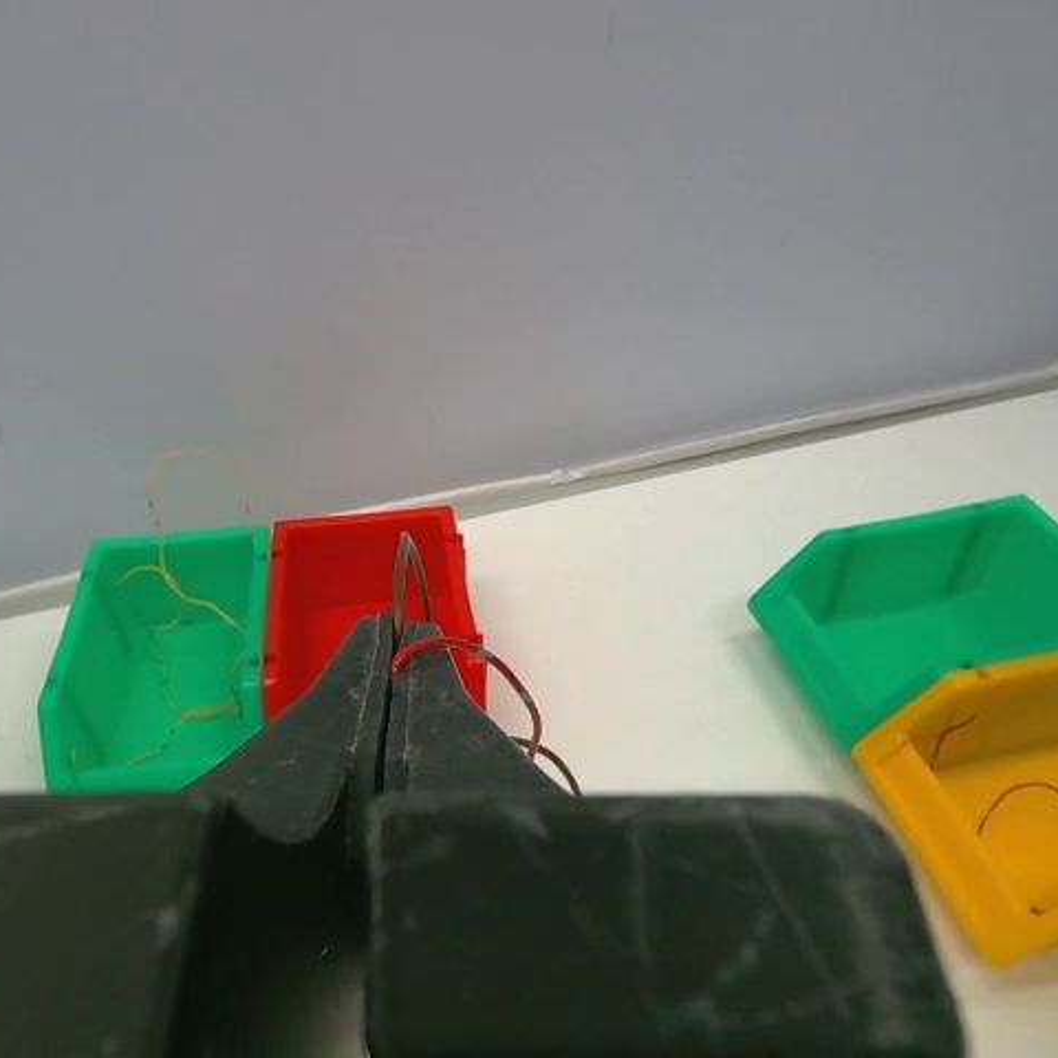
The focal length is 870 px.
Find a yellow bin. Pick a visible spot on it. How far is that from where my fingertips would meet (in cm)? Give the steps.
Where the fingertips would meet: pixel (399, 635), depth: about 14.9 cm
Yellow bin: pixel (1003, 770), depth: about 47.7 cm
Forward = object depth - fingertip depth = 47.7 - 14.9 = 32.8 cm
Right of the fingertips: about 32.4 cm
Down from the fingertips: about 11.2 cm
Distance = sqrt(forward^2 + right^2 + down^2) = sqrt(32.8^2 + 32.4^2 + 11.2^2) = 47.4 cm
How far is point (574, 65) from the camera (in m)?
0.54
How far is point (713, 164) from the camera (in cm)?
60.6
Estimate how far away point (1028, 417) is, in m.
0.75
